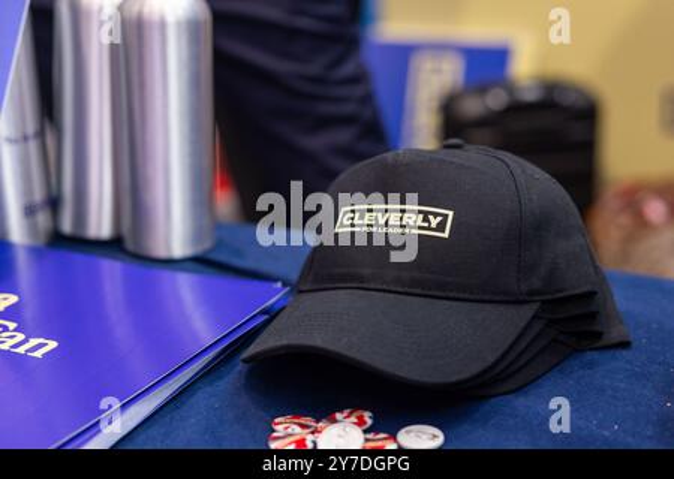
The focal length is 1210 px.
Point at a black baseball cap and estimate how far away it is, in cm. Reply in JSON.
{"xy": [450, 273], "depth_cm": 81.6}
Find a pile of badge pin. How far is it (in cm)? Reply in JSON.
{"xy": [348, 433], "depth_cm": 72.8}
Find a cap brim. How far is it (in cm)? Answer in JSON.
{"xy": [396, 334], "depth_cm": 77.5}
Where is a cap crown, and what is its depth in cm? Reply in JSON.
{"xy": [466, 240], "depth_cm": 81.9}
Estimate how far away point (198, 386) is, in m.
0.805
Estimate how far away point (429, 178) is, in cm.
85.6
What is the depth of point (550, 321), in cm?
81.7
